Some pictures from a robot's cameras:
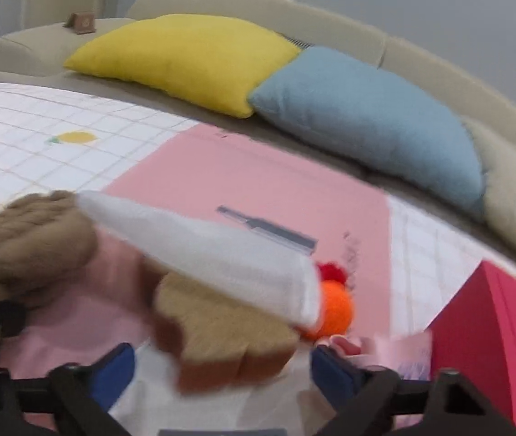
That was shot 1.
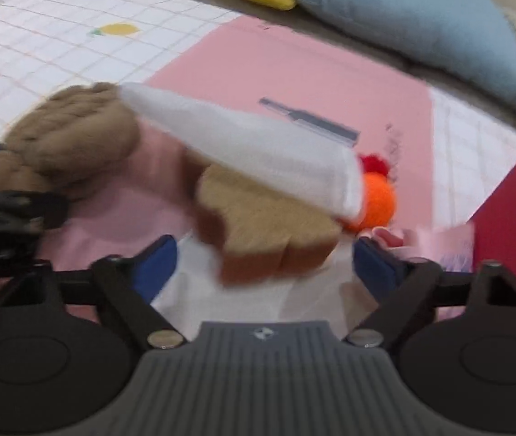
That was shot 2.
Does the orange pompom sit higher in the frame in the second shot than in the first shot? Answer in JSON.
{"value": "yes"}
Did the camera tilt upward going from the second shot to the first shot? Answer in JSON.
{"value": "yes"}
